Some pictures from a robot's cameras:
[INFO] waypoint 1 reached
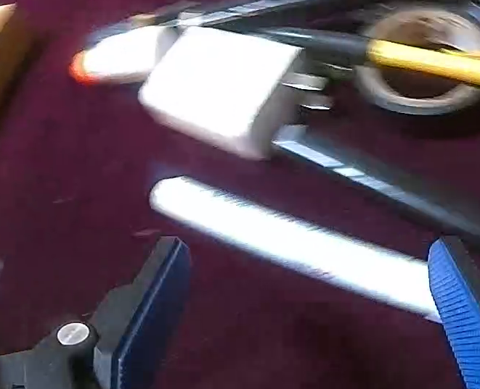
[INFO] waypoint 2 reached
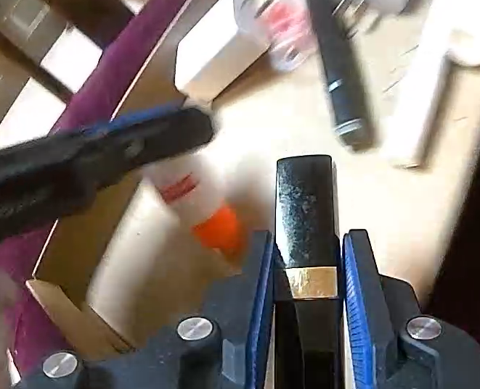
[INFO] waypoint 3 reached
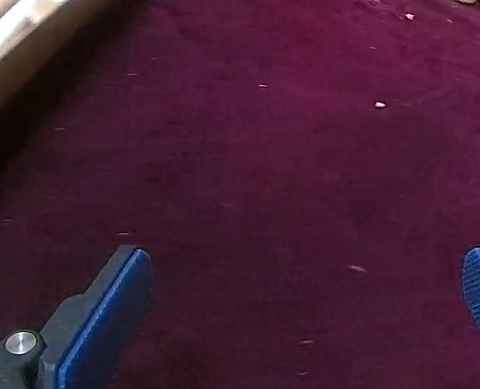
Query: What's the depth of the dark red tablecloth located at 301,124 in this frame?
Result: About 0.234 meters.
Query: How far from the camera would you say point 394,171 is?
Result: About 0.229 meters from the camera.
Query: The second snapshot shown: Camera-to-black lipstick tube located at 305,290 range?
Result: The depth is 0.108 meters.
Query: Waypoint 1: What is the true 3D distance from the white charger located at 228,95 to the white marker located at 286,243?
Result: About 0.060 meters.
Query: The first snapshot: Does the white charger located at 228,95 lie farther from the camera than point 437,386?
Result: Yep
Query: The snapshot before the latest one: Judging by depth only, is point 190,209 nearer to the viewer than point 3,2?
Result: Yep
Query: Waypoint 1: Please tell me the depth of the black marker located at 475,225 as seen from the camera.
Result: The black marker located at 475,225 sits about 0.127 meters away.
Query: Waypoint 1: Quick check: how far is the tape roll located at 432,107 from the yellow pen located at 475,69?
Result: Around 0.020 meters.
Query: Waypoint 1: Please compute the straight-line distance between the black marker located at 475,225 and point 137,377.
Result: Around 0.106 meters, point to point.
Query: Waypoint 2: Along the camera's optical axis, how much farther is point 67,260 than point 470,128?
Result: 0.090 meters behind.
